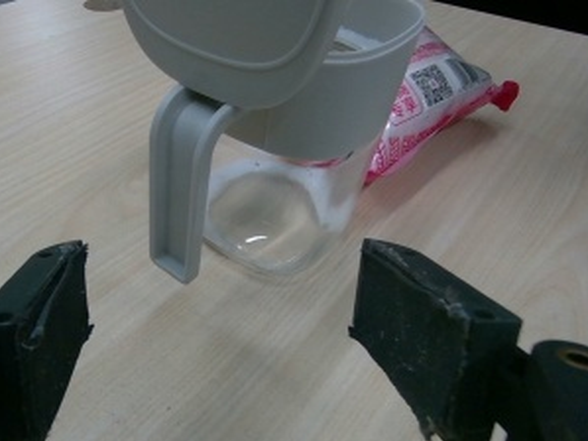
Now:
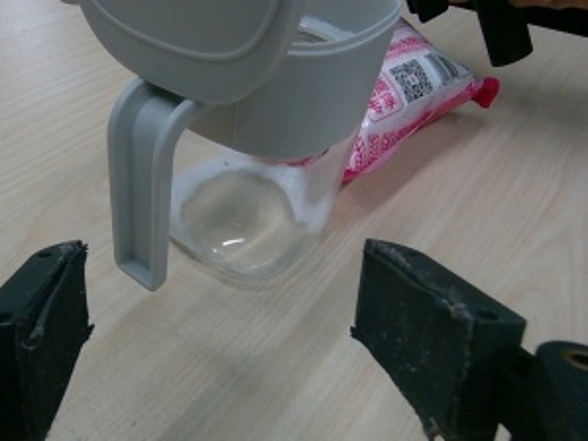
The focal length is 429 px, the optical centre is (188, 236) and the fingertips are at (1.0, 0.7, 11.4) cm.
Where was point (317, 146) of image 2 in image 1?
[344, 149]
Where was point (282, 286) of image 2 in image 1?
[306, 282]
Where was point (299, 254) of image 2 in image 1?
[323, 252]
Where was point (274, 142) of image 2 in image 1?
[304, 145]
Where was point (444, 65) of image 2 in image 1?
[464, 69]
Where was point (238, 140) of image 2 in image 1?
[270, 143]
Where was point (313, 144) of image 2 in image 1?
[340, 147]
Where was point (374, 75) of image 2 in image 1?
[399, 82]
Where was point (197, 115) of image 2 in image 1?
[234, 119]
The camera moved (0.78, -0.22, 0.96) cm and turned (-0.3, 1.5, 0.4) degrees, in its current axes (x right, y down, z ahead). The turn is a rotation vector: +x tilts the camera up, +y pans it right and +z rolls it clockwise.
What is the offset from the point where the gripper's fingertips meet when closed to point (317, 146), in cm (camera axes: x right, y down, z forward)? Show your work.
Match in image 1: (344, 149)
Lens distortion: small
Corrected for the turn = (344, 149) rotated by (0.3, -1.5, -0.4) degrees = (331, 146)
Parallax in x = 331 - 317 = 14 px
Pixels from centre = 331 - 188 = 143 px
Depth = (focal length * move right - pixels from centre * move ahead) / parallax = (429 * 0.78 - 143 * 0.96) / 14 = (334.62 - 137.28) / 14 = 197.34 / 14 = 14.1 cm
Right of the camera = (x - centre x) * depth / focal length = (317 - 188) * 14.1 / 429 = 4.2 cm
Down from the camera = (y - centre y) * depth / focal length = (146 - 236) * 14.1 / 429 = -3.0 cm
Offset = (right, down, depth) - fingertips = (4.2, -3.0, 14.1) - (1.0, 0.7, 11.4) = (3.2, -3.7, 2.7) cm
Between the fingers? no
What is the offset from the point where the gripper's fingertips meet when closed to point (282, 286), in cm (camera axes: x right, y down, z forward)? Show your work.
Match in image 1: (306, 282)
Lens distortion: small
Corrected for the turn = (306, 282) rotated by (0.3, -1.5, -0.4) degrees = (294, 279)
Parallax in x = 294 - 282 = 12 px
Pixels from centre = 294 - 188 = 106 px
Depth = (focal length * move right - pixels from centre * move ahead) / parallax = (429 * 0.78 - 106 * 0.96) / 12 = (334.62 - 101.76) / 12 = 232.86 / 12 = 19.4 cm
Right of the camera = (x - centre x) * depth / focal length = (282 - 188) * 19.4 / 429 = 4.3 cm
Down from the camera = (y - centre y) * depth / focal length = (286 - 236) * 19.4 / 429 = 2.3 cm
Offset = (right, down, depth) - fingertips = (4.3, 2.3, 19.4) - (1.0, 0.7, 11.4) = (3.3, 1.6, 8.0) cm
Between the fingers? no
